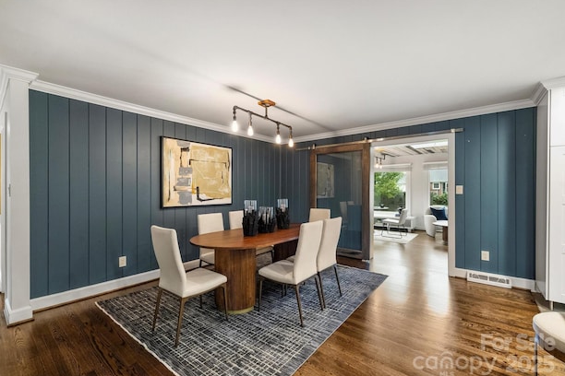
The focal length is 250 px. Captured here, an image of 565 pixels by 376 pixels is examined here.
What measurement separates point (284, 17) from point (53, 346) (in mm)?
3160

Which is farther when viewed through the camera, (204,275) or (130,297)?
(130,297)

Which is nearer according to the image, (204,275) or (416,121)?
(204,275)

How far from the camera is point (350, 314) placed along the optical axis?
2.58 meters

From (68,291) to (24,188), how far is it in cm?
125

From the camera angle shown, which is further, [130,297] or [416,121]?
[416,121]

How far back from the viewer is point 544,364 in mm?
1840

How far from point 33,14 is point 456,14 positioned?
2.76 m

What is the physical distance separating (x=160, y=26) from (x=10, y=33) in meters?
1.15

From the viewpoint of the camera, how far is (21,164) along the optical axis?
2451mm

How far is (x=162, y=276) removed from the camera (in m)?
2.29

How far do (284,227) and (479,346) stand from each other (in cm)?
227

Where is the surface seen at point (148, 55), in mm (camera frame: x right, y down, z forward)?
(-1146, -1127, 2116)

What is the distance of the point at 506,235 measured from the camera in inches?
134

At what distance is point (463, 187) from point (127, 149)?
4.82 m

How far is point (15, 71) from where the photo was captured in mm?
2357

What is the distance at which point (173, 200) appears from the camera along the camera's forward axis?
375 cm

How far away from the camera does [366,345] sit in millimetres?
2069

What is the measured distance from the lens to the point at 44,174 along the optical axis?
268cm

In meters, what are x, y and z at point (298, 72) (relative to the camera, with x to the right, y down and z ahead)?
(0.16, -1.13, 2.43)

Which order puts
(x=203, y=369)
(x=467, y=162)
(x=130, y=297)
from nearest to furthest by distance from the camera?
(x=203, y=369), (x=130, y=297), (x=467, y=162)

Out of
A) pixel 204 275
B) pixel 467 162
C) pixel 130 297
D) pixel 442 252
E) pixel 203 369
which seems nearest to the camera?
pixel 203 369

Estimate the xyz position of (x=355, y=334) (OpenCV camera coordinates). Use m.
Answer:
(0.66, 1.33, 2.23)
